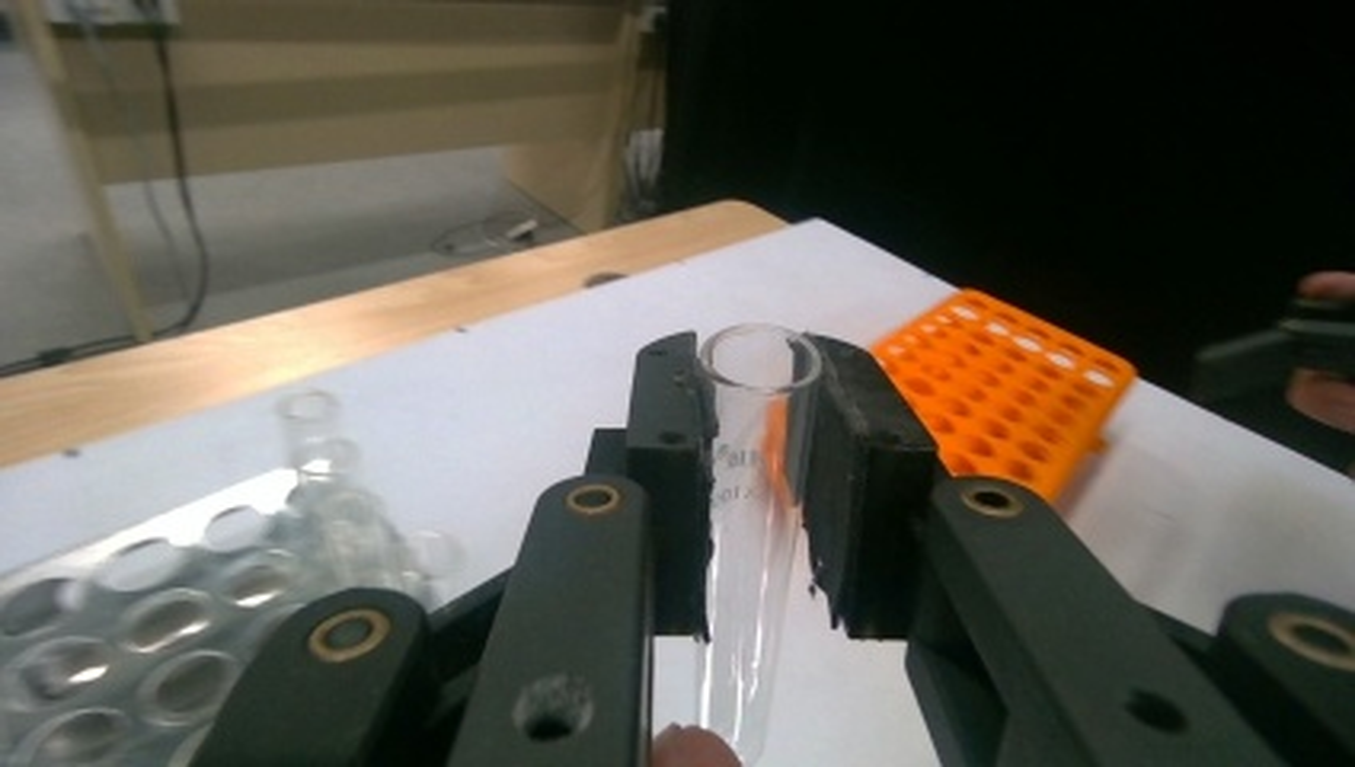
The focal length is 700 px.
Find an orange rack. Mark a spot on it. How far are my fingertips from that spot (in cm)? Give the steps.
Where the fingertips would meet: pixel (738, 395), depth: about 11.2 cm
Orange rack: pixel (1008, 385), depth: about 40.1 cm
Forward = object depth - fingertip depth = 40.1 - 11.2 = 28.9 cm
Right of the fingertips: about 18.2 cm
Down from the fingertips: about -0.1 cm
Distance = sqrt(forward^2 + right^2 + down^2) = sqrt(28.9^2 + 18.2^2 + (-0.1)^2) = 34.2 cm
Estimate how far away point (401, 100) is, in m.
1.49
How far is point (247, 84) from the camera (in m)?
1.28
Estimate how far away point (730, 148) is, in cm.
147.8
